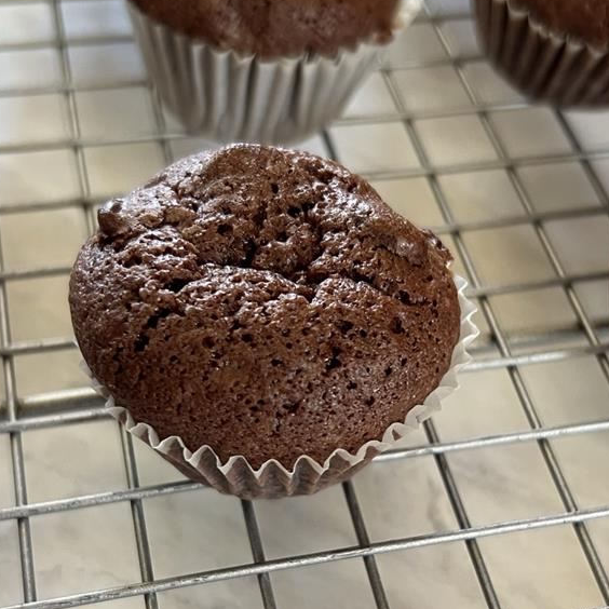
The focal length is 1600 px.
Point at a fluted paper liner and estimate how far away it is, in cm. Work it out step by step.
Pixel: (303, 468)
Endpoints: (180, 471), (457, 387)
Apparent span = sqrt((457 - 180)^2 + (471 - 387)^2) = 289 px
Physical span: about 4.4 cm
Distance from the camera = focal length * physical span / apparent span = 1600 * 4.4 / 289 = 24.4 cm
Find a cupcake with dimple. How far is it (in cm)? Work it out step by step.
Pixel: (267, 320)
Endpoints: (73, 270), (457, 365)
Apparent span = sqrt((457 - 73)^2 + (365 - 270)^2) = 396 px
Physical span: about 6.0 cm
Distance from the camera = focal length * physical span / apparent span = 1600 * 6.0 / 396 = 24.2 cm
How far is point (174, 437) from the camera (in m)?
0.238
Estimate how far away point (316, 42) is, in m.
0.290
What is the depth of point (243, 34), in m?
0.287
